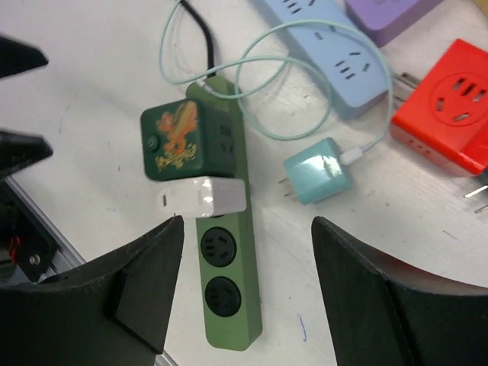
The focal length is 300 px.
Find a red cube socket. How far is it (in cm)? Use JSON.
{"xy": [441, 121], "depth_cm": 17.5}
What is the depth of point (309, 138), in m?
0.265
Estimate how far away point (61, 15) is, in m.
0.402
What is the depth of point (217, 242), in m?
0.267
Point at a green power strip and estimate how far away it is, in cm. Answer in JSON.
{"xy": [229, 280], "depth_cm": 26.4}
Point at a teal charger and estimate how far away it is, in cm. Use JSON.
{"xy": [317, 173], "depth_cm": 23.3}
